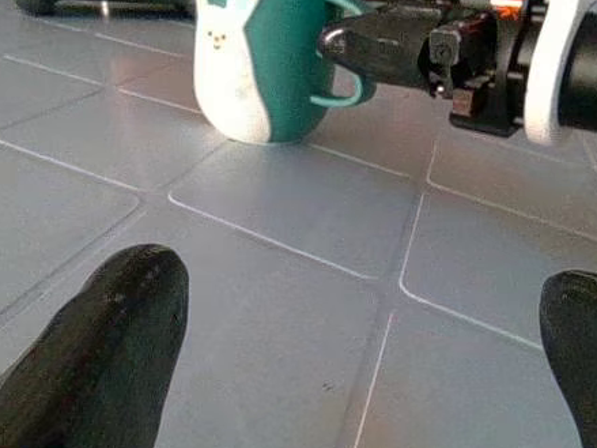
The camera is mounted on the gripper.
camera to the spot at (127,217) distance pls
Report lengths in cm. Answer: 24.0 centimeters
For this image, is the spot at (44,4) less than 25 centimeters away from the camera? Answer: no
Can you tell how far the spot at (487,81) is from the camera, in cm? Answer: 22.5 centimeters
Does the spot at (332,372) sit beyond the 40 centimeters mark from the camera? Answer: no
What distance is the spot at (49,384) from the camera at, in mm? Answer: 62 millimeters
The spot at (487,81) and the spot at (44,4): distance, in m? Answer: 0.464 meters
